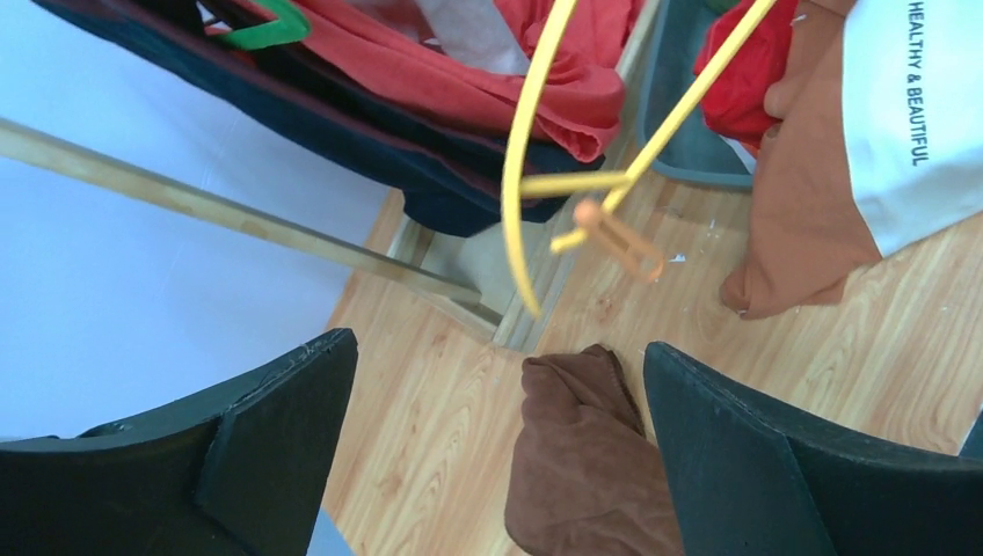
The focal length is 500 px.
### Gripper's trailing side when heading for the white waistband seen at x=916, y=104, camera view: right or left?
left

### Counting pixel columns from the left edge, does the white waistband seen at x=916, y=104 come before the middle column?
no

